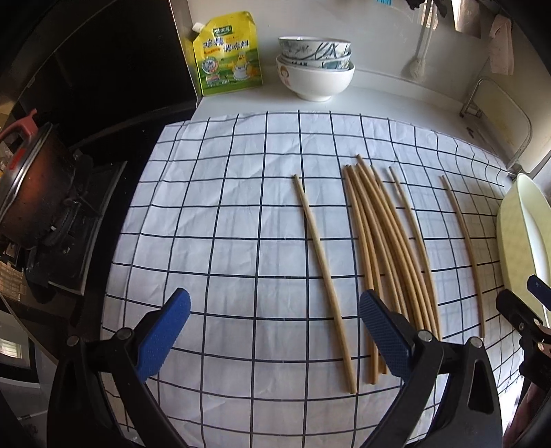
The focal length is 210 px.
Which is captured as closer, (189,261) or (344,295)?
(344,295)

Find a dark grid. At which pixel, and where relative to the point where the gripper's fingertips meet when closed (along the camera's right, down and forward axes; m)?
[220,214], offset (-0.059, -0.054, 0.097)

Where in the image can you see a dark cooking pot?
(28,186)

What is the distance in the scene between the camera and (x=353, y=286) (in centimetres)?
18.6

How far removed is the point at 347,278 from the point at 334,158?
155 millimetres

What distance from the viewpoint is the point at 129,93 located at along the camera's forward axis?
0.290m

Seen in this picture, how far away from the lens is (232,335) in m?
0.172

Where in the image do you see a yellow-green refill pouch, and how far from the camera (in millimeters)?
(227, 55), 297 millimeters

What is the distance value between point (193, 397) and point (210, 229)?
17.7cm

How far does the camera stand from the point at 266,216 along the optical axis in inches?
8.81

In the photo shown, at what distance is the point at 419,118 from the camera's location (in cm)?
31.8

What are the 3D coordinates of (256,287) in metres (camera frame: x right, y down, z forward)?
(-0.017, 0.052, 0.192)

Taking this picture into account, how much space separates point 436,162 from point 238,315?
35.8cm

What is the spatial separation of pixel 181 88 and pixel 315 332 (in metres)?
0.447

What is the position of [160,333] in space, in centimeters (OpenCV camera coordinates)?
(-4.9, 4.4, 7.4)

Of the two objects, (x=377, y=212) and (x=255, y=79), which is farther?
(x=255, y=79)

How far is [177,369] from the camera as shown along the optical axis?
6.07 inches

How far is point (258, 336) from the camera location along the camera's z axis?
0.171m

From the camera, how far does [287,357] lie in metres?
0.162

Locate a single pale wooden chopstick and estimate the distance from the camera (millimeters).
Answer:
(324, 276), 190 millimeters

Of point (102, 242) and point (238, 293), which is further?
point (102, 242)
